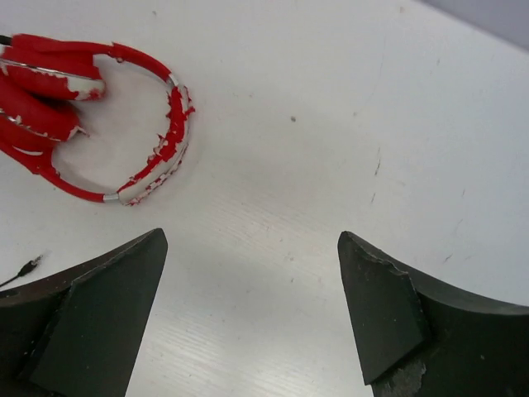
Question: Putting the headband near (161, 153) into the spot the headphones near (50, 91) currently occupies means moving it which way in the image, right or left?
Answer: left

Question: If you covered the half of the photo that doesn't show the headphones near (50, 91), which half would stay visible, left or right?
Answer: left

Question: If a scanner read this picture from top to bottom, which of the headband near (161, 153) or the headphones near (50, 91) would get scanned first?
Answer: the headphones

